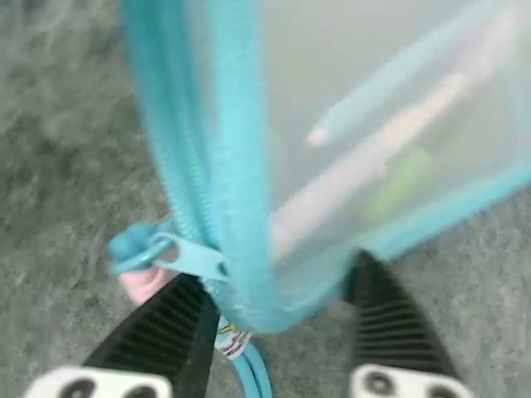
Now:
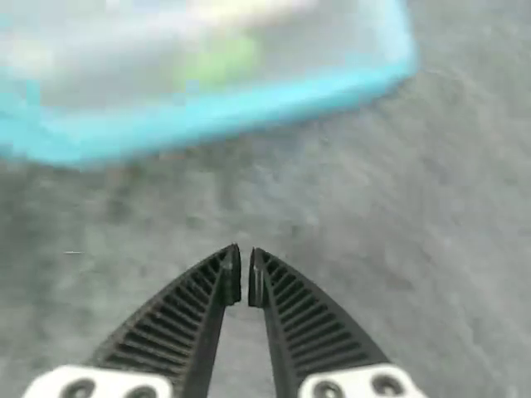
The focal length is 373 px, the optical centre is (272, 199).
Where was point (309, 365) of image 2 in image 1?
on the gripper
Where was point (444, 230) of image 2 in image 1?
[512, 285]
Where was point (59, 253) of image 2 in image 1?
[145, 196]
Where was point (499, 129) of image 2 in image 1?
out of view
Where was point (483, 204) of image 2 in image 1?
out of view
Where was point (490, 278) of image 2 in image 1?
out of view
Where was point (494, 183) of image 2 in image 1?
out of view
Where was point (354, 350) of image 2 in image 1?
on the gripper
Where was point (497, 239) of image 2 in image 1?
out of view
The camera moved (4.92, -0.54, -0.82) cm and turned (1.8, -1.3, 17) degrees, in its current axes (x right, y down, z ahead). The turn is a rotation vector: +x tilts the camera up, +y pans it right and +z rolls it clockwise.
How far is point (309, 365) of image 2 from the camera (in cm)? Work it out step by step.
Same point in image 1: it moves with the camera, so can't triangulate
Depth ≈ 8.3 cm
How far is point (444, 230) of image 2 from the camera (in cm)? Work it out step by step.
Same point in image 1: (512, 285)
Lens distortion: small
Corrected for the turn = (512, 285) rotated by (-1.8, 1.3, -17) degrees = (542, 222)
Disparity in x = 542 − 444 = 98 px
Pixels from centre = 542 − 272 = 270 px
Depth = (focal length × move right − pixels from centre × move ahead) ÷ disparity = (373 × 4.92 − 270 × (-0.82)) ÷ 98 = (1835.16 − (-221.4)) ÷ 98 = 2056.56 ÷ 98 = 21.0 cm
